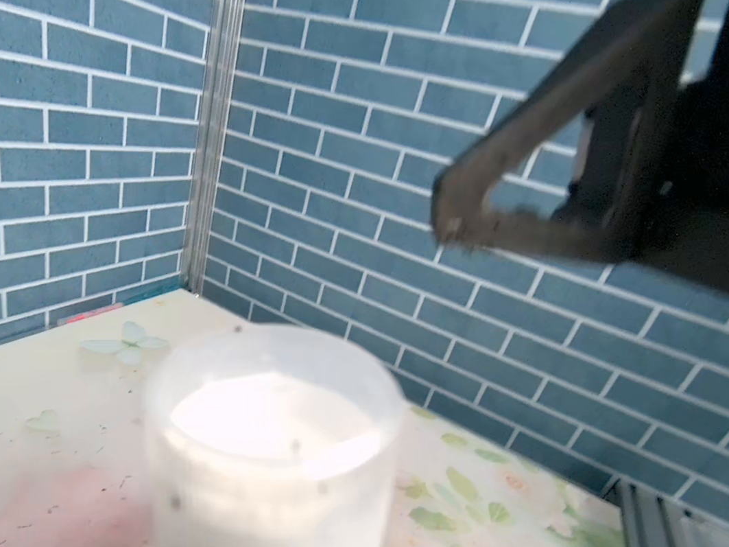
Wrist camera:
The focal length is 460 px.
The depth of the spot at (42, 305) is 55.9 centimeters.
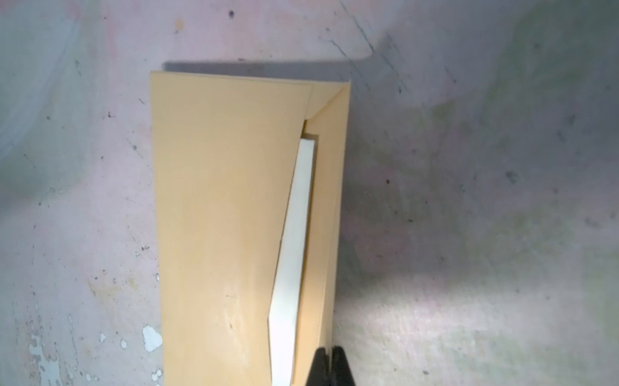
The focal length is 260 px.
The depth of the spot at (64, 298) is 22.2 centimeters.
